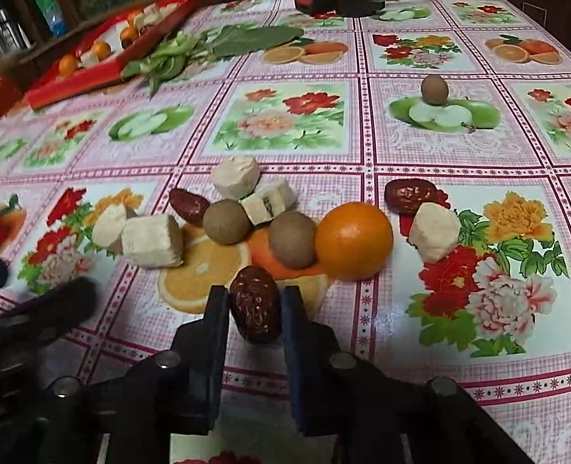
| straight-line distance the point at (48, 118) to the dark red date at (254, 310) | 38.2 cm |
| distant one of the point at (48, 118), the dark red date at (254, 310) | the point at (48, 118) |
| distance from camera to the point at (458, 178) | 16.1 cm |
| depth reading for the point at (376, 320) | 12.5 cm |
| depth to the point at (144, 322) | 13.7 cm |
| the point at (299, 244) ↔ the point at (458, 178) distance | 9.7 cm |
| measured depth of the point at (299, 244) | 13.5 cm |
